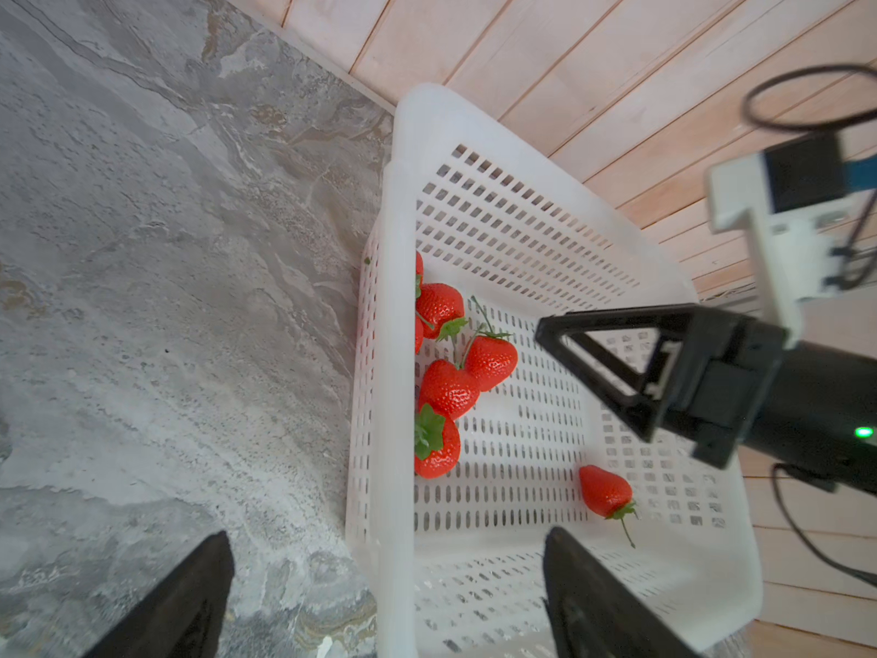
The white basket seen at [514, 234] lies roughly 23.9 cm from the fingertips.
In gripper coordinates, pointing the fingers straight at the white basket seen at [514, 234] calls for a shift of 9.6 cm right and 2.7 cm up.
